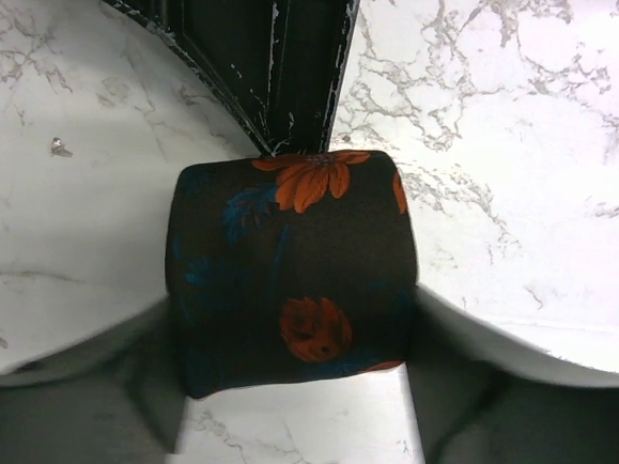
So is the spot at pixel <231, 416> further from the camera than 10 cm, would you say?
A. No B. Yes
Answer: B
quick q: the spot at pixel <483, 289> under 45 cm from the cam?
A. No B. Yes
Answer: B
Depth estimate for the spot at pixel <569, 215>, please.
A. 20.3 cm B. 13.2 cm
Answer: A
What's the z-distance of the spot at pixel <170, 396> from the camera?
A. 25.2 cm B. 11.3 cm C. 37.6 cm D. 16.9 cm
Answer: B
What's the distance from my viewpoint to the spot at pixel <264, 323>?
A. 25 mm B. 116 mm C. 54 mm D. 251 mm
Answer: B
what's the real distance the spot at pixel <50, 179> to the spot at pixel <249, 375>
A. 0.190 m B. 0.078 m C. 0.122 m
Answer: C
